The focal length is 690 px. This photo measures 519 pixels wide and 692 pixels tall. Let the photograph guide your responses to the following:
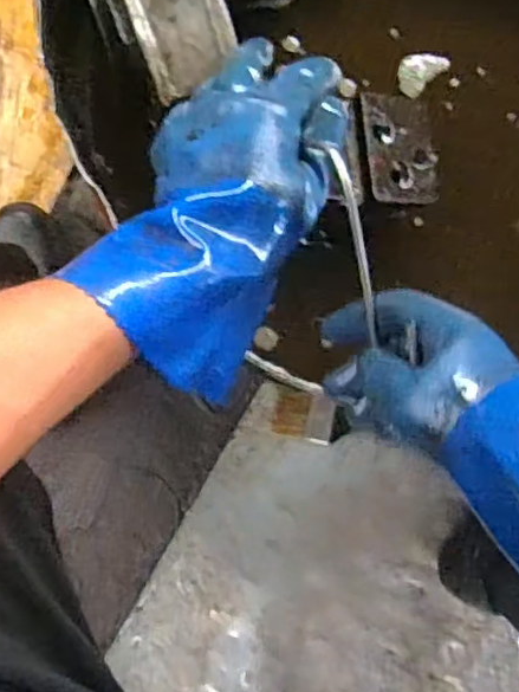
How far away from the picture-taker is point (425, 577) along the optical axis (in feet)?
2.797

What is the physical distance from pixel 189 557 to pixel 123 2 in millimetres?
621

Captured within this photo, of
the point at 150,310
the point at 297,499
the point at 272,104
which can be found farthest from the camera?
the point at 297,499

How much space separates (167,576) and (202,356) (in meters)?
0.547

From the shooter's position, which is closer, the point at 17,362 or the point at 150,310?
the point at 17,362

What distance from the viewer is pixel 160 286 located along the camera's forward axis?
0.349 metres

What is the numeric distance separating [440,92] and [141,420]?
0.495 meters

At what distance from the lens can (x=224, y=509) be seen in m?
0.845

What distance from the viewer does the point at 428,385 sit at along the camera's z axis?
344 mm

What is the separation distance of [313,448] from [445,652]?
0.306m

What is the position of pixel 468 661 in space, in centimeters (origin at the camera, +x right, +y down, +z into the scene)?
(25.7, 39.7, 85.8)

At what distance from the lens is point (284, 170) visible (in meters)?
0.388

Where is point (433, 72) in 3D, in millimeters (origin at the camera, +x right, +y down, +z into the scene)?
(131, -208, 549)

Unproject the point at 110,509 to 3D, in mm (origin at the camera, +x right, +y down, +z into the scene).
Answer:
(-191, 208, 843)

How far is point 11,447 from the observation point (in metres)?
0.318

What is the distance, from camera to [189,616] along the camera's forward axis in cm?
84.1

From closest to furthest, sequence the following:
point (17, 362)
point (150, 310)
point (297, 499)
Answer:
point (17, 362) → point (150, 310) → point (297, 499)

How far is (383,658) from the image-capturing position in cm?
85.7

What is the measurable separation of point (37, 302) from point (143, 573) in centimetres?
59.8

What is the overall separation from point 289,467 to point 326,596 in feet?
0.564

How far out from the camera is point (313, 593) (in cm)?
85.3

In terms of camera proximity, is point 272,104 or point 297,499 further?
point 297,499

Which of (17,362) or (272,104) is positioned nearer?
(17,362)
